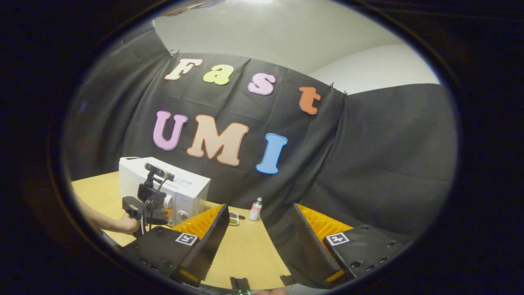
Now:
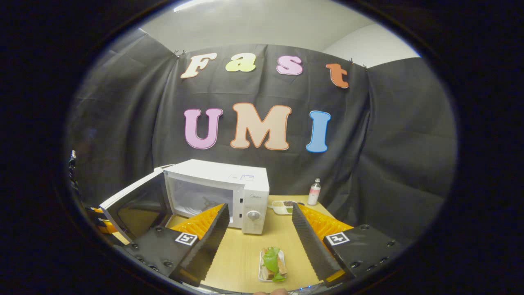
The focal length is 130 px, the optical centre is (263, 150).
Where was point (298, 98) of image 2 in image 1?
[258, 119]
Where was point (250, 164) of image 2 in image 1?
[197, 173]
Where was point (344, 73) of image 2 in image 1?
[316, 98]
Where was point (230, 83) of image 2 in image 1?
[201, 93]
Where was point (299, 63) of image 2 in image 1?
[272, 82]
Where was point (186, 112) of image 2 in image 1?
[158, 112]
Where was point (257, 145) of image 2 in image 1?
[210, 156]
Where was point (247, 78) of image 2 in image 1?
[218, 91]
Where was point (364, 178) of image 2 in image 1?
[313, 204]
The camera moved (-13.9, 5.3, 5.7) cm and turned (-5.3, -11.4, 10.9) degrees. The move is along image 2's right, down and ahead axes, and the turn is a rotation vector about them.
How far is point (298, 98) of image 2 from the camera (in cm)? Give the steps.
In image 1: (258, 119)
Lens distortion: too large to triangulate
Estimated depth ≈ 74.6 cm
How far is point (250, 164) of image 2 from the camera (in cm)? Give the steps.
In image 1: (197, 173)
Lens distortion: too large to triangulate
Estimated depth ≈ 79.1 cm
